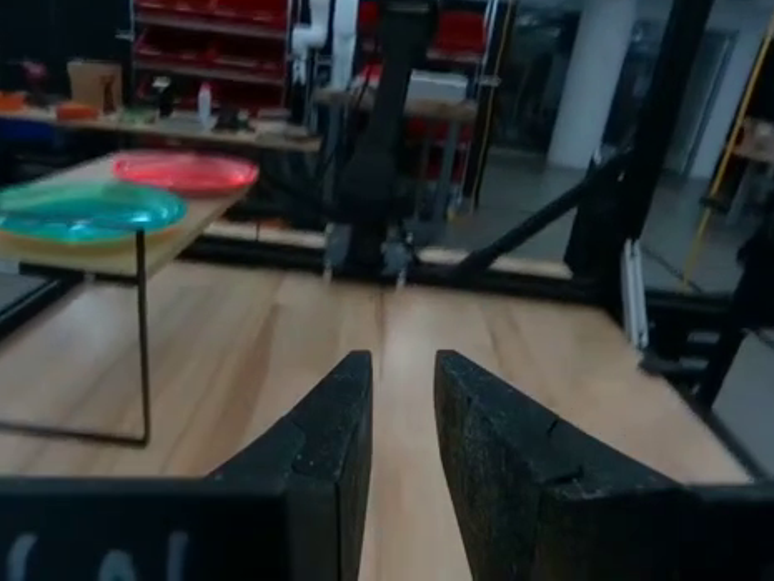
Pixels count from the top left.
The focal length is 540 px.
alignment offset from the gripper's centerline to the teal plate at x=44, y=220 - left 9.6in, then down 1.3in
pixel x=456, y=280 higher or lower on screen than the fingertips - higher
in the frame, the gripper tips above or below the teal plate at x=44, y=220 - below
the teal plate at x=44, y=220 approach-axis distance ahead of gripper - 11.3in
